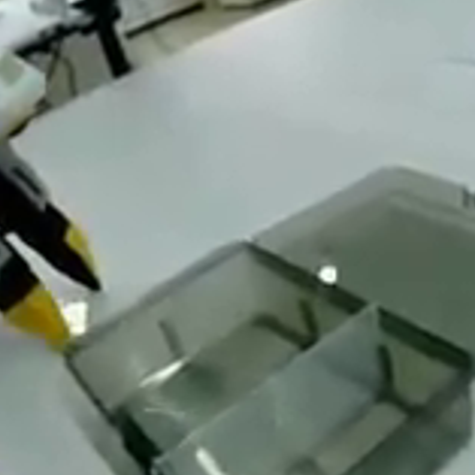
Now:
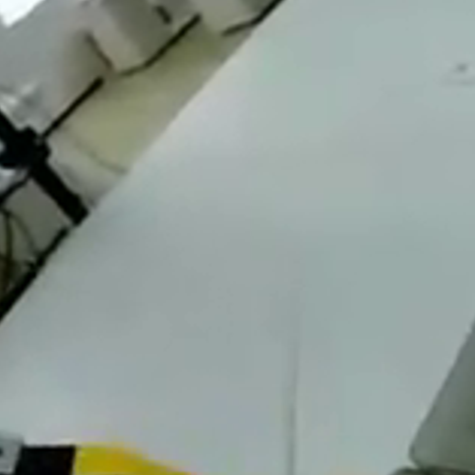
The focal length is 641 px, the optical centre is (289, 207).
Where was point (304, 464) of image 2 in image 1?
[186, 258]
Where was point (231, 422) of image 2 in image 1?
[152, 221]
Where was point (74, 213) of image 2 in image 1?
[118, 70]
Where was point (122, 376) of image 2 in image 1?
[91, 178]
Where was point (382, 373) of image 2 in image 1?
[278, 217]
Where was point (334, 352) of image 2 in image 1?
[253, 196]
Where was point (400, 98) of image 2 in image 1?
[412, 57]
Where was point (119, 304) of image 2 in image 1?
[117, 134]
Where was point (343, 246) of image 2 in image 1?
[304, 136]
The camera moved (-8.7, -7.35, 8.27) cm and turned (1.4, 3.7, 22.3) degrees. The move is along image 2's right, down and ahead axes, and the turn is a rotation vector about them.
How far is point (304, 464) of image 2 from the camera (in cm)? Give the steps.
In image 1: (186, 258)
Lens distortion: too large to triangulate
Estimated depth: about 35.1 cm
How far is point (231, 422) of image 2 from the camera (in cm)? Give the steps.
In image 1: (152, 221)
Lens distortion: too large to triangulate
Estimated depth: about 40.9 cm
